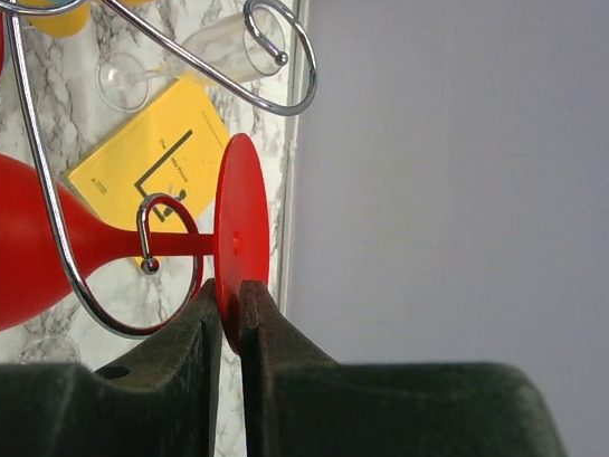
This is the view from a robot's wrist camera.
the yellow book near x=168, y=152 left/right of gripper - Left
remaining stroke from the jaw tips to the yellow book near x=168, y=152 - 334 mm
